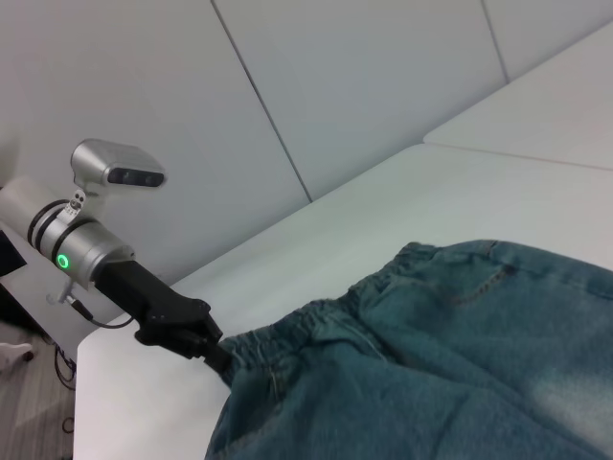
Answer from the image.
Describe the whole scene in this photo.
A robot arm with a black gripper and a small silver camera mounted on it reaches in from the left over a white table. The gripper is at the edge of a piece of blue denim clothing lying crumpled on the table. Plain pale panels stand behind the table.
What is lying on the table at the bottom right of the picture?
A piece of blue denim clothing
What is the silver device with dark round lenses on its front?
A camera
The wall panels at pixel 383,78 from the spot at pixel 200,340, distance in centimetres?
Roughly 54.1 centimetres.
